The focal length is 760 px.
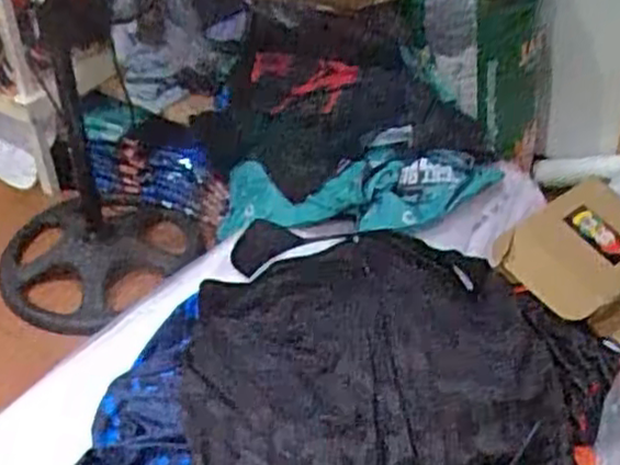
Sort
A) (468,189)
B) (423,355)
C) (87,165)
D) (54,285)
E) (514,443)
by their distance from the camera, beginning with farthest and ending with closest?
(87,165), (54,285), (468,189), (423,355), (514,443)

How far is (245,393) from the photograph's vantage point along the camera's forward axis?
118.1 cm

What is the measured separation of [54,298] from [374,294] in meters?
0.855

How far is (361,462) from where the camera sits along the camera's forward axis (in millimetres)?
1080

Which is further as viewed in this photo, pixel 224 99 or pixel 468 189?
pixel 224 99

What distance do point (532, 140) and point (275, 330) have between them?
83.0 cm

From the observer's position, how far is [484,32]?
158.5 cm

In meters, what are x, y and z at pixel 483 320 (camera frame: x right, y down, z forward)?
(0.280, 0.143, 1.231)

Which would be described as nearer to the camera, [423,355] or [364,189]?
[423,355]

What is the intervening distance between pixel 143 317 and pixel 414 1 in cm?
87.5

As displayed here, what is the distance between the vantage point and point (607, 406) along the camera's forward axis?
116.8 cm

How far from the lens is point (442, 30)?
1.580 meters

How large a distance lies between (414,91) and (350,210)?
0.291m

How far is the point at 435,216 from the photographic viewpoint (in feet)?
5.038

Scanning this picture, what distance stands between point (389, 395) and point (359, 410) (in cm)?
5.1

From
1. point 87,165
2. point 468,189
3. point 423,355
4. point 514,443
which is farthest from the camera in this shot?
point 87,165

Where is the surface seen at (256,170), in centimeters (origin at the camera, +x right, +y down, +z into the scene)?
(-12.7, -14.6, 177.3)

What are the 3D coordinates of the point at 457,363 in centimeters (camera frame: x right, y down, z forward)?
(22.8, 20.4, 118.3)

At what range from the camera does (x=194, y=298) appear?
147.7 centimetres

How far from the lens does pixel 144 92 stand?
2.039 m

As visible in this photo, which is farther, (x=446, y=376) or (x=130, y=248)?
(x=130, y=248)

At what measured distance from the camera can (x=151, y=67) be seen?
6.609 feet

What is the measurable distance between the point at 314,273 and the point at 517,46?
0.666 meters
